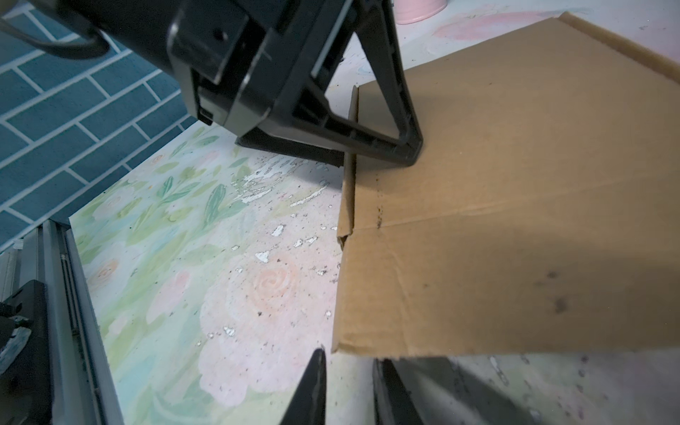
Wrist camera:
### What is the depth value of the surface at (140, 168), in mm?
424 millimetres or so.

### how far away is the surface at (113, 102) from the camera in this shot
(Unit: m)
It's about 0.435 metres away.

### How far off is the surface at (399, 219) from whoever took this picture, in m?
Looks like 0.104 metres.

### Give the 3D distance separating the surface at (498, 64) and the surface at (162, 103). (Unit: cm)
Straight line: 59.0 centimetres.

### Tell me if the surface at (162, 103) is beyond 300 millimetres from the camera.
Yes

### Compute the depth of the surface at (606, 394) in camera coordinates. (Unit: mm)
Close to 91 millimetres.

